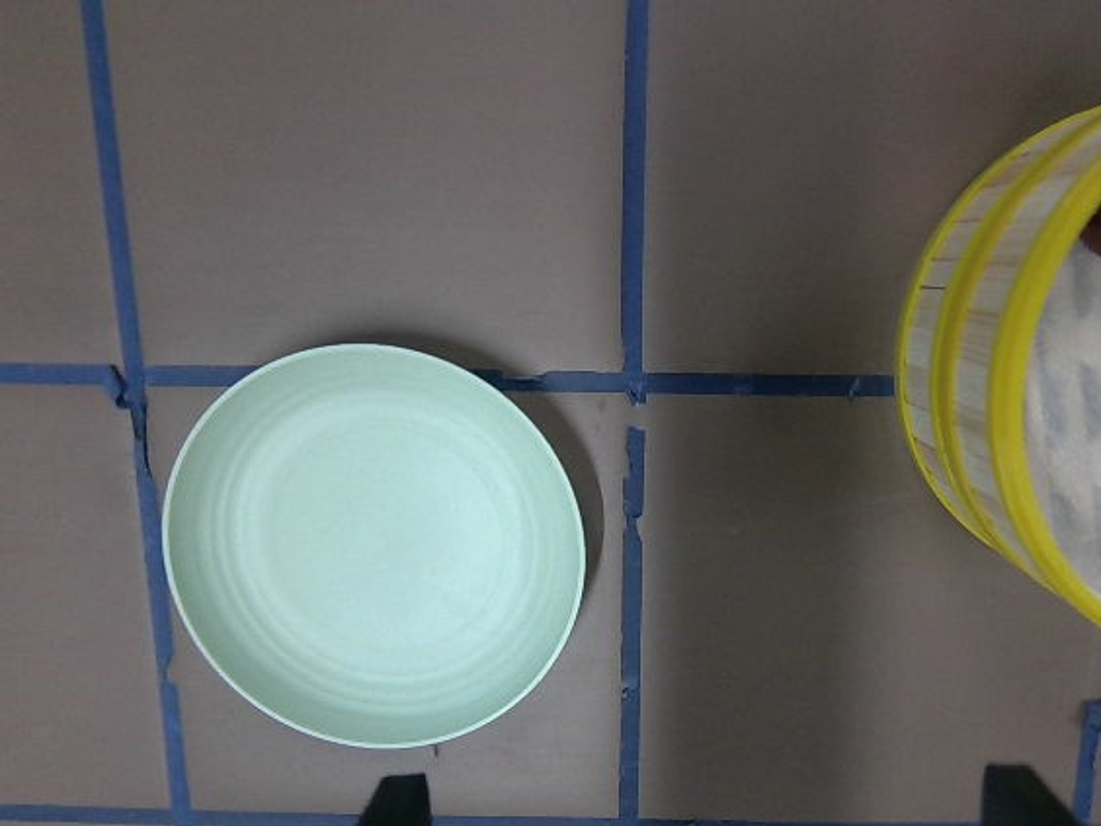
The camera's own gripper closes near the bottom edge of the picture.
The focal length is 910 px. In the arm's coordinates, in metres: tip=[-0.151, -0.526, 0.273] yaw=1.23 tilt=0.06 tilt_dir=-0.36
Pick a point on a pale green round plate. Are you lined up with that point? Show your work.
Pale green round plate: pixel (375, 545)
Where the gripper would land: (659, 487)
Gap right in the picture ≈ -0.143 m
Gap up in the picture ≈ -0.026 m
Picture right, in the arm's axes = (cos(yaw), sin(yaw)) = (cos(1.23), sin(1.23)) = (0.334, 0.942)
Picture up, in the arm's axes = (-sin(yaw), cos(yaw)) = (-0.942, 0.334)
Move = gap right × picture right + gap up × picture up = -0.143 × (0.334, 0.942) + (-0.026) × (-0.942, 0.334) = (-0.023, -0.143) m
Target = tip + move = (-0.151, -0.526) + (-0.023, -0.143) = (-0.174, -0.669) m
Length of the move = √((-0.023)² + (-0.143)²) = 0.145 m
Lined up (within 0.02 m)? 0.145 ≥ 0.02, so no
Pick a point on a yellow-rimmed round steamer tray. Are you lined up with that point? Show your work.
Yellow-rimmed round steamer tray: pixel (990, 262)
Where the gripper would land: (659, 487)
Gap right in the picture ≈ 0.126 m
Gap up in the picture ≈ 0.102 m
Picture right, in the arm's axes = (cos(yaw), sin(yaw)) = (cos(1.23), sin(1.23)) = (0.334, 0.942)
Picture up, in the arm's axes = (-sin(yaw), cos(yaw)) = (-0.942, 0.334)
Move = gap right × picture right + gap up × picture up = 0.126 × (0.334, 0.942) + 0.102 × (-0.942, 0.334) = (-0.054, 0.153) m
Target = tip + move = (-0.151, -0.526) + (-0.054, 0.153) = (-0.205, -0.373) m
Length of the move = √((-0.054)² + 0.153²) = 0.162 m
Lined up (within 0.02 m)? 0.162 ≥ 0.02, so no
